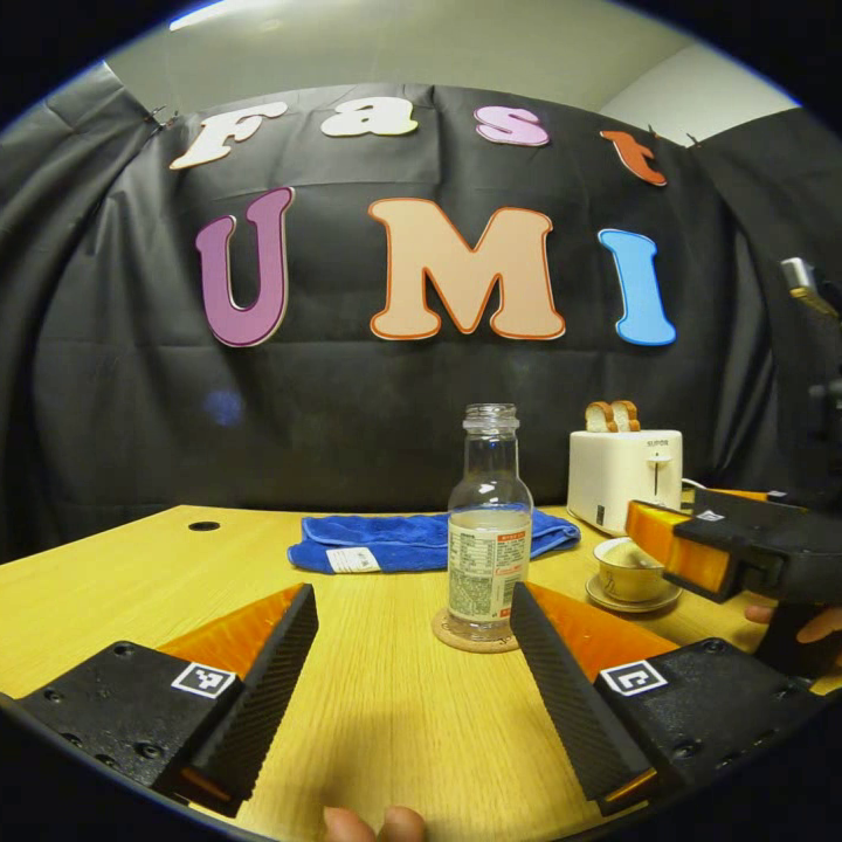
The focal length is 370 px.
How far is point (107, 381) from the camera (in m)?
0.537
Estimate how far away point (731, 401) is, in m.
0.550
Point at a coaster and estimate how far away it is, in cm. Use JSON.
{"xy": [504, 644], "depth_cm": 22.4}
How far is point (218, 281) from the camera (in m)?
0.534
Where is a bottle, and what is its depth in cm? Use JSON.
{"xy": [489, 506], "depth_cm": 22.8}
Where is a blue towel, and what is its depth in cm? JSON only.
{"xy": [400, 542], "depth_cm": 41.6}
